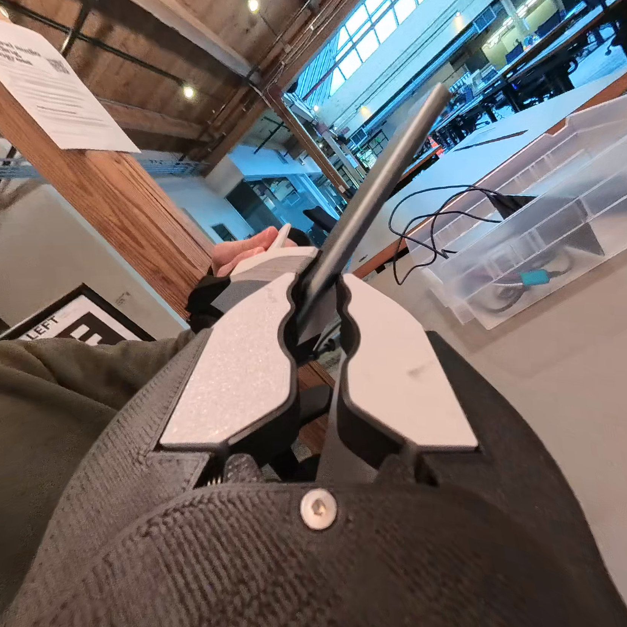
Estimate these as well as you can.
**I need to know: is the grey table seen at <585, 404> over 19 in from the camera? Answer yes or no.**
no

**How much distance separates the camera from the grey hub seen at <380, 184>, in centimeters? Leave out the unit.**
13

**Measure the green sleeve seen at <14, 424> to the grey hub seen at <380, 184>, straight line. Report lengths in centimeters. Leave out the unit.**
40

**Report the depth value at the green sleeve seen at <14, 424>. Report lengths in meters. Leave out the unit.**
0.31

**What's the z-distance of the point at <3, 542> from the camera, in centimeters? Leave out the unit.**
25

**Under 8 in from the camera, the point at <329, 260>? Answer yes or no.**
yes

